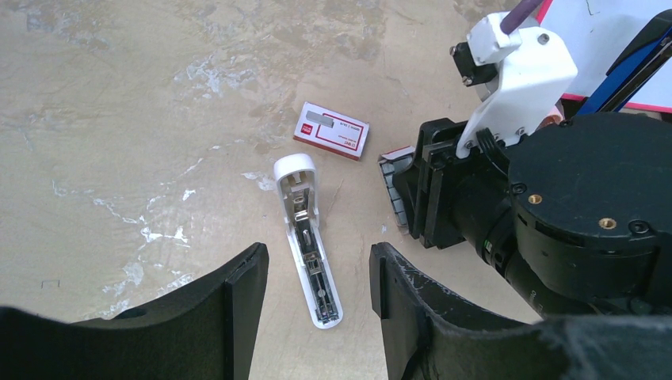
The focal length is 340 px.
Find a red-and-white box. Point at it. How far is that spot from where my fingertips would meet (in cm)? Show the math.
Where the fingertips would meet: at (323, 250), depth ≈ 14.8 cm
Red-and-white box: at (327, 130), depth ≈ 33.3 cm
Ahead = object depth - fingertip depth = 33.3 - 14.8 = 18.5 cm
Right of the fingertips ≈ -0.5 cm
Down from the fingertips ≈ -8.7 cm
Distance = √(ahead² + right² + down²) = √(18.5² + (-0.5)² + (-8.7)²) = 20.4 cm
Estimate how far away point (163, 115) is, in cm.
32.3
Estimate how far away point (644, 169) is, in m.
0.109
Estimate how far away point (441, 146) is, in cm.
21.2
